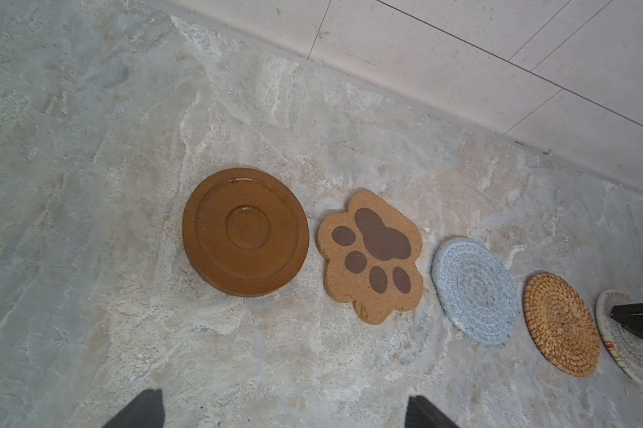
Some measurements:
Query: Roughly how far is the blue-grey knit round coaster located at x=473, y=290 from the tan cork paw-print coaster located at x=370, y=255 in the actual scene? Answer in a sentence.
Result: I get 12.3 centimeters.
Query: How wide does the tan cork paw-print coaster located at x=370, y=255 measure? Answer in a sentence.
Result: It measures about 11.9 centimeters.
